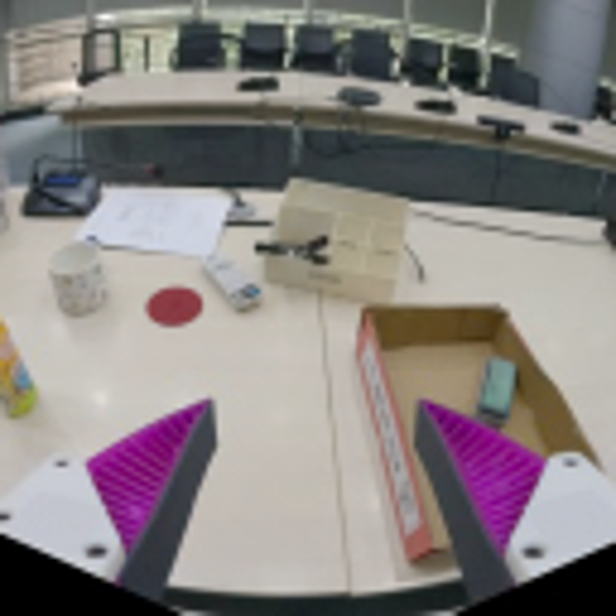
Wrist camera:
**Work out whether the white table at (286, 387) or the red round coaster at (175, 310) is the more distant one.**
red round coaster

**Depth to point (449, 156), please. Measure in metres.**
2.026

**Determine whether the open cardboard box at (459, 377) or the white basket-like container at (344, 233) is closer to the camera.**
open cardboard box

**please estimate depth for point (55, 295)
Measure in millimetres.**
578

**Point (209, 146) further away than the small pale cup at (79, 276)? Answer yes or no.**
yes

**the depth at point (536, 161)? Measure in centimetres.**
212.1

